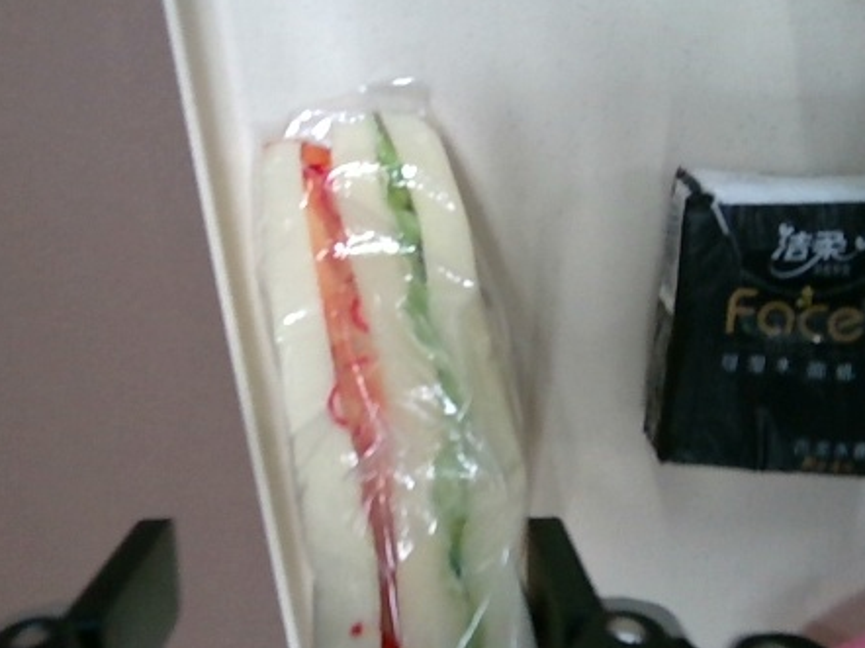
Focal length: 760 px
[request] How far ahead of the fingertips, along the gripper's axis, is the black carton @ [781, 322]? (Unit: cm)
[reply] Still 2.6 centimeters.
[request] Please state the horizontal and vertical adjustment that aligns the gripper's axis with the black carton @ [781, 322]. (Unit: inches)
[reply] Move the gripper 3.8 inches right and 1.6 inches up.
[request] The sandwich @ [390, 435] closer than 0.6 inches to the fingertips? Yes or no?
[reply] no
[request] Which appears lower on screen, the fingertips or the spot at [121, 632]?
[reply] The spot at [121, 632] is lower in the photo.
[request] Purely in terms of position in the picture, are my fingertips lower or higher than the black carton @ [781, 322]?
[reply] In the picture, the fingertips appear lower than the black carton @ [781, 322].
